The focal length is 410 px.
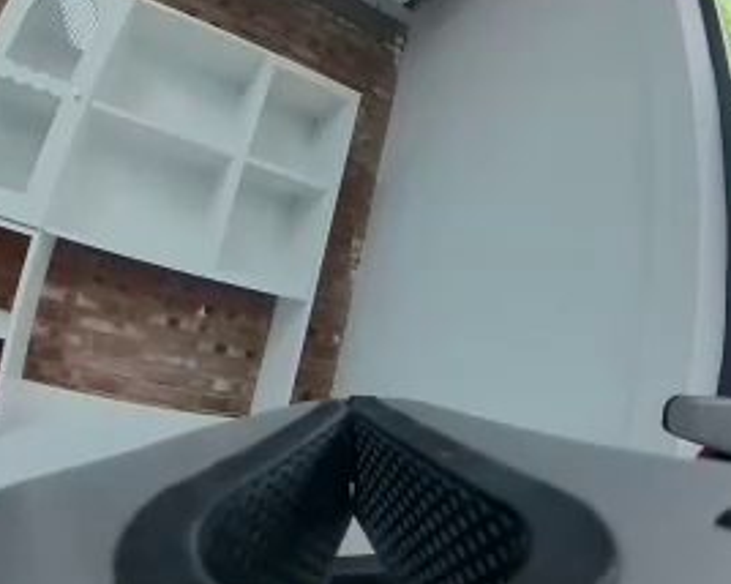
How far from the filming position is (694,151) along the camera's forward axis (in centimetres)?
62.2

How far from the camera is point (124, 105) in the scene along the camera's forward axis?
3.180 feet

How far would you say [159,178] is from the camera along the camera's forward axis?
1064 millimetres

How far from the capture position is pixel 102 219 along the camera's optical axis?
3.253 feet

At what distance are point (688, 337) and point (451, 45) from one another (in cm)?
120.3

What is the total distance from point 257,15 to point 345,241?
904 mm

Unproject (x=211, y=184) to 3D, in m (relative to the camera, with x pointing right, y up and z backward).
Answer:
(-0.456, 0.306, -1.136)

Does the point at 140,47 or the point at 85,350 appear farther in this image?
the point at 85,350

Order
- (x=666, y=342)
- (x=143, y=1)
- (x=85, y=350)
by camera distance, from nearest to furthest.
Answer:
(x=666, y=342)
(x=143, y=1)
(x=85, y=350)

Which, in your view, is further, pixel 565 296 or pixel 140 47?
pixel 140 47

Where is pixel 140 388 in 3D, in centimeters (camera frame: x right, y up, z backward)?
(-67.6, -32.0, -118.8)

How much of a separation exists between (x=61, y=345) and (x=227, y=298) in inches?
20.68

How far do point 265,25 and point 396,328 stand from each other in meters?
1.153

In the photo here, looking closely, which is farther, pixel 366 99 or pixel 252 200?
pixel 366 99

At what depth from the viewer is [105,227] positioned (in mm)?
999

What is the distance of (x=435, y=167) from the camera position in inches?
50.09

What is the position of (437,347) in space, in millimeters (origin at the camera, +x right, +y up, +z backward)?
(192, -152, -1126)

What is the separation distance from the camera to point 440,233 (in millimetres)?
1197

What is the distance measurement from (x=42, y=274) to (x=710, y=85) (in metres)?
1.694

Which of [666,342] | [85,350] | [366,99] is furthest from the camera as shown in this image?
[366,99]

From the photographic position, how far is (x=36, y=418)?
0.892 metres

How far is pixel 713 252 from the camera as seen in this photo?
0.666 meters

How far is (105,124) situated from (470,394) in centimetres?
112.4
